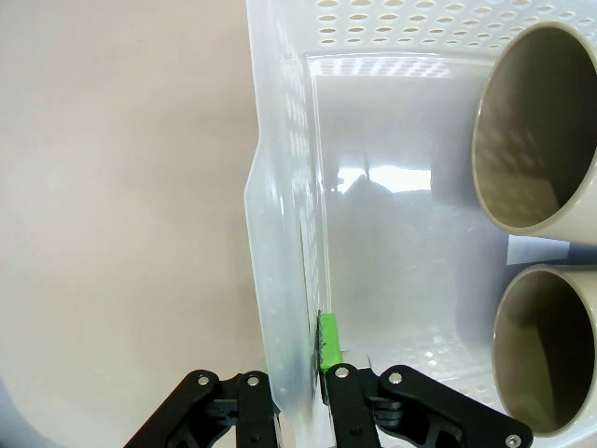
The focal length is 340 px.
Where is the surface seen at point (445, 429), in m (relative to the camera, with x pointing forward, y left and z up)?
(0.075, -0.041, -0.055)

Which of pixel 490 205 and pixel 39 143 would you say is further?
pixel 39 143

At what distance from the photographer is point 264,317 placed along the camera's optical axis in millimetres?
89

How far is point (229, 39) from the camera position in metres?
0.159

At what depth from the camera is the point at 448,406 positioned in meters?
0.078

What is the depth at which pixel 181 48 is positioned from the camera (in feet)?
0.530

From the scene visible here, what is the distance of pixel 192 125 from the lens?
0.172 m

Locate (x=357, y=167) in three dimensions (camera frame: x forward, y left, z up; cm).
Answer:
(16.9, -3.1, 3.1)

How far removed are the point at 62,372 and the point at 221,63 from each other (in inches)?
11.64

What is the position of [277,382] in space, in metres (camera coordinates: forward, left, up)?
(0.092, 0.006, -0.045)

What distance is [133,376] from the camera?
225mm

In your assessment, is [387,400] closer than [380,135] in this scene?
Yes

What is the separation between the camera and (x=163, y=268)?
0.196m

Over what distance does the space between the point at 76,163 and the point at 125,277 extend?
0.082 meters

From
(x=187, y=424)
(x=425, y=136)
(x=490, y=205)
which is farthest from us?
(x=425, y=136)

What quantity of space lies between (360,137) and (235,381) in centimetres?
12.5

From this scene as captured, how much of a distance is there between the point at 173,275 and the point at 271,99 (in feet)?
0.467

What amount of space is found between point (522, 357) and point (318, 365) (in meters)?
0.123

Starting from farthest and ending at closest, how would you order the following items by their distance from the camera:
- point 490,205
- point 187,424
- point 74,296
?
point 74,296
point 490,205
point 187,424

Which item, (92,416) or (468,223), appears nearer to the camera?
(468,223)

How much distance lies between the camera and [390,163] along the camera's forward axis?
167mm

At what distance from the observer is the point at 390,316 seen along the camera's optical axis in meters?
0.186

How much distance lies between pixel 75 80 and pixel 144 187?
92mm
